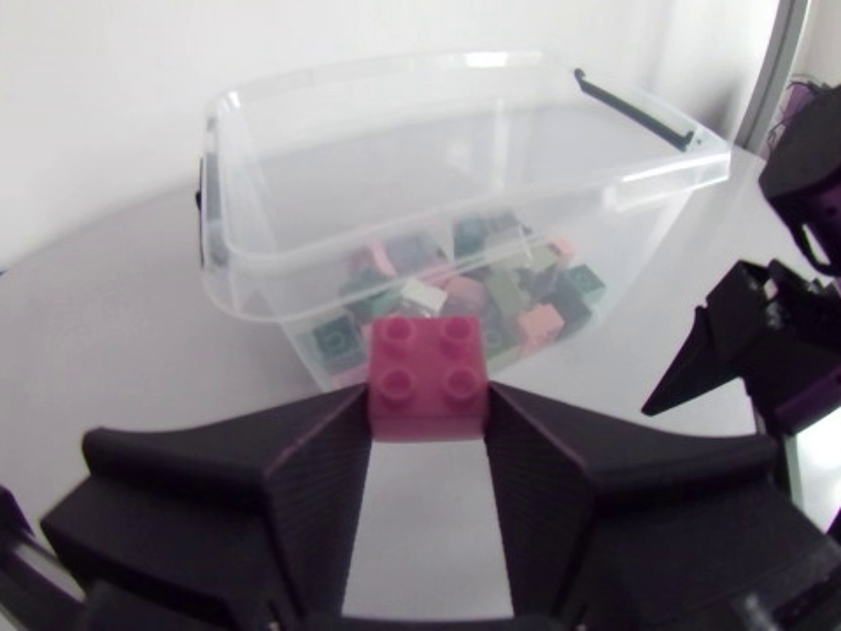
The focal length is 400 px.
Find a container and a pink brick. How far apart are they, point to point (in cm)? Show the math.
Container: pixel (463, 183), depth ≈ 33.1 cm
Pink brick: pixel (428, 382), depth ≈ 10.1 cm
Offset in the image plane ≈ 11.7 cm
Depth offset = 33.1 − 10.1 = 23.0 cm
Total distance = √(offset in the image plane² + depth offset²) = √(11.7² + 23.0²) = 25.8 cm
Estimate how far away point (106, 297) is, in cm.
31.5
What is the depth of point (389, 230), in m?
0.11
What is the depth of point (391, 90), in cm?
25.2
